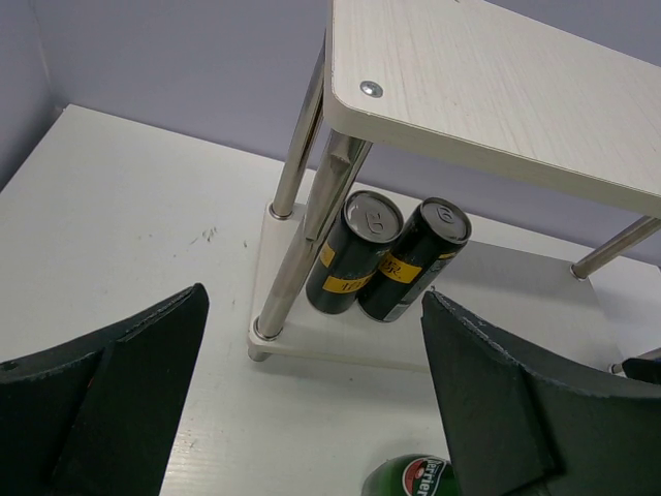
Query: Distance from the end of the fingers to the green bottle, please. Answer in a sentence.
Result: Right now, the green bottle is 26.3 cm from the gripper tips.
